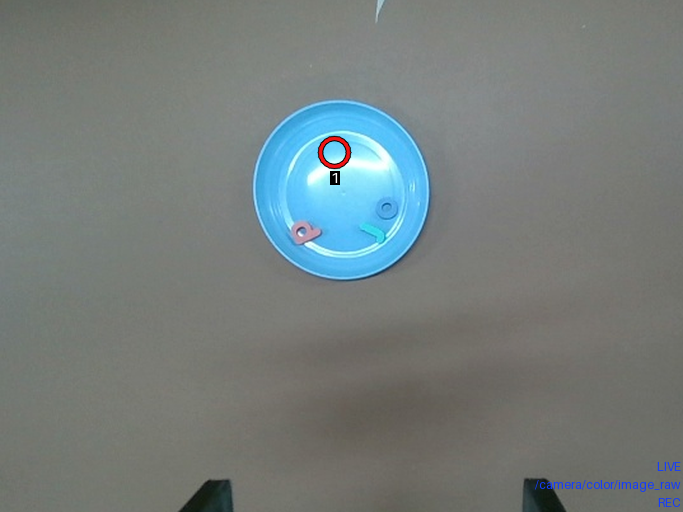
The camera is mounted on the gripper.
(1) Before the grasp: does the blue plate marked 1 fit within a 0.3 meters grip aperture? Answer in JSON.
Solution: {"result": true}
